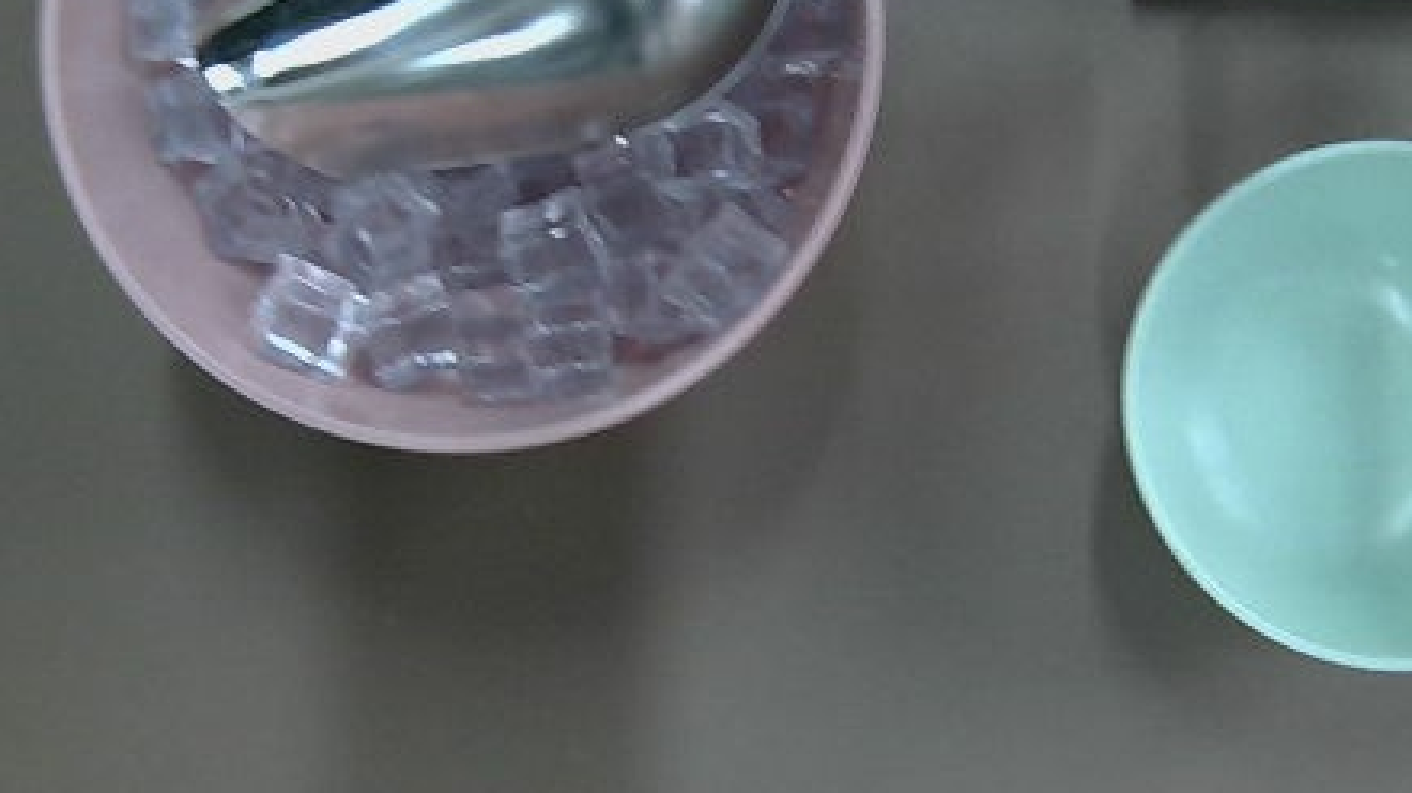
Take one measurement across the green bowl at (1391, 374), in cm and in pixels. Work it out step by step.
Physical size ≈ 13.7 cm
Opposite edges: (1392, 142), (1392, 669)
Apparent size = 669 - 142 = 527 px
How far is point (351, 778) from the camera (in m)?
0.43
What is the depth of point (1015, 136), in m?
0.45
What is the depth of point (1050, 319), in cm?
44.3
